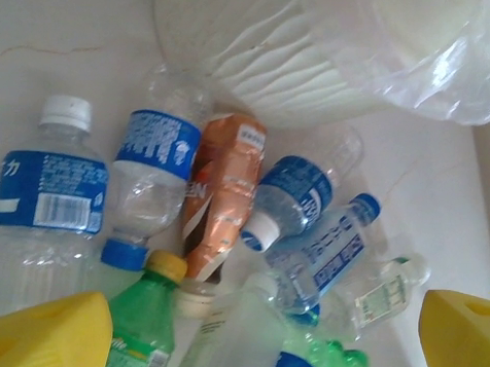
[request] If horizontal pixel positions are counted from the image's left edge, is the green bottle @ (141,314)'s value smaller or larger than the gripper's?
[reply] Smaller
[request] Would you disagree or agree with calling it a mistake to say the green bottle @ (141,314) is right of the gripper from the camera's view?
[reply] Agree
